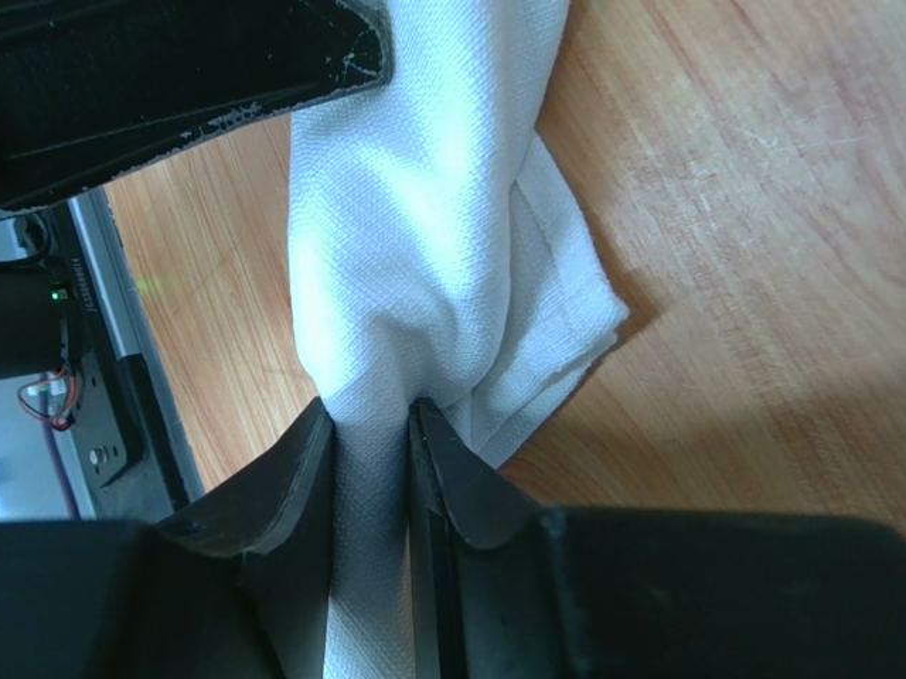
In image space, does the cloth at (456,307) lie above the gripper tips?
yes
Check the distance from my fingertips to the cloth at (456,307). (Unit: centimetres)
3.9 centimetres
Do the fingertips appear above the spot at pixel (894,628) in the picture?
yes
